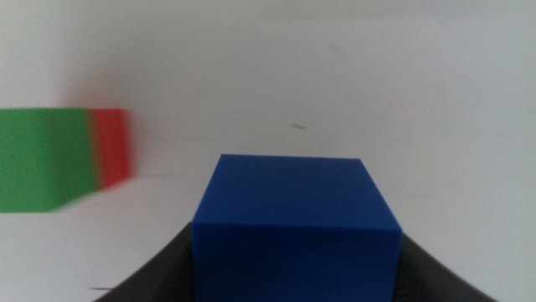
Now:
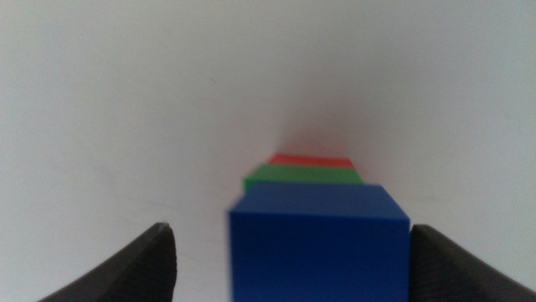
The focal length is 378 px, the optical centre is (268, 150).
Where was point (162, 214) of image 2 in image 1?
out of view
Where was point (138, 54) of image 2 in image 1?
out of view
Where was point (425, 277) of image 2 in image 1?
on the gripper
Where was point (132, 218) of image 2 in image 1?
out of view
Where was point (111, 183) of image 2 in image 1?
out of view
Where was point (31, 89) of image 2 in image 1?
out of view
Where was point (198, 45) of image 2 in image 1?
out of view
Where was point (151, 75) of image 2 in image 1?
out of view
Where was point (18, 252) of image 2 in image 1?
out of view
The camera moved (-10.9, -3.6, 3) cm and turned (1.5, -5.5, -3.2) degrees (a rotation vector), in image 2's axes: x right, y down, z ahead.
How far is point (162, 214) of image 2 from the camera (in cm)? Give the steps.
Match in image 1: out of view, so can't triangulate
Depth by eye ≈ 25.5 cm
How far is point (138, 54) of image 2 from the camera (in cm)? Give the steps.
Match in image 1: out of view, so can't triangulate
Depth by eye ≈ 24.4 cm
